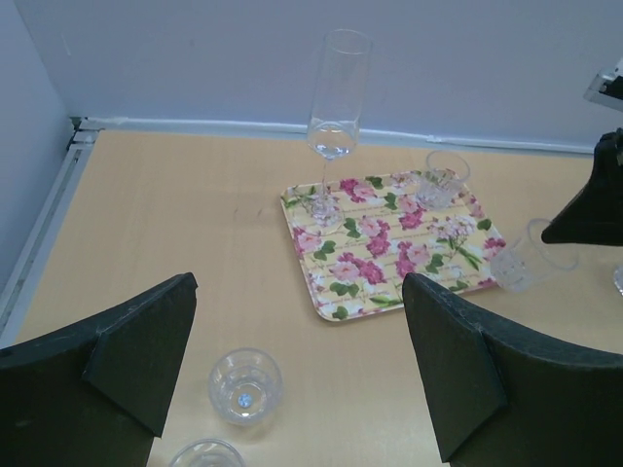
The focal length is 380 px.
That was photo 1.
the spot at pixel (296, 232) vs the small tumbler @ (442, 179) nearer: the spot at pixel (296, 232)
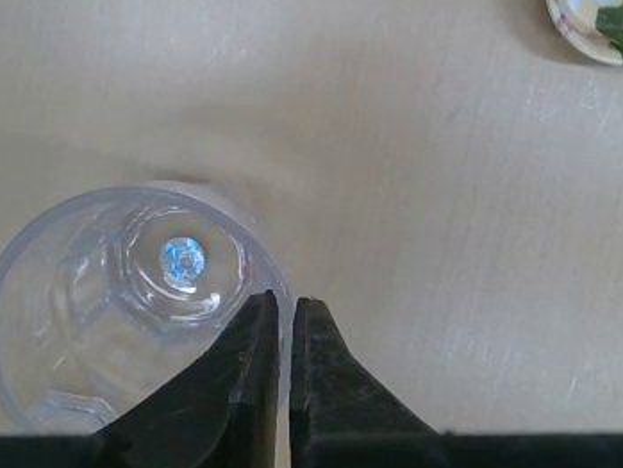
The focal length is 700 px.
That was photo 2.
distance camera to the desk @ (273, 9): 19.6 cm
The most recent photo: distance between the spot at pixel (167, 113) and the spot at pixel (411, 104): 7.1 cm
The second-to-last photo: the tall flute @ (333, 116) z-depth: 39.7 cm
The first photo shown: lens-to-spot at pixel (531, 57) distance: 58.6 cm
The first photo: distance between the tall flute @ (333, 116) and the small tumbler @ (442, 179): 27.1 cm
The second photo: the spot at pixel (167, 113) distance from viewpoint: 20.1 cm
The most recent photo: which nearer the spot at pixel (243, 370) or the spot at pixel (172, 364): the spot at pixel (243, 370)
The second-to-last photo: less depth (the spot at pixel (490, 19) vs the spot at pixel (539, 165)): the spot at pixel (490, 19)
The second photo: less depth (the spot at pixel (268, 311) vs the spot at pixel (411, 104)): the spot at pixel (268, 311)
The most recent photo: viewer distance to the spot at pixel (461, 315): 21.8 cm
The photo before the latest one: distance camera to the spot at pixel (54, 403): 7.0 cm
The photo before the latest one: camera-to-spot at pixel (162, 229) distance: 49.8 cm
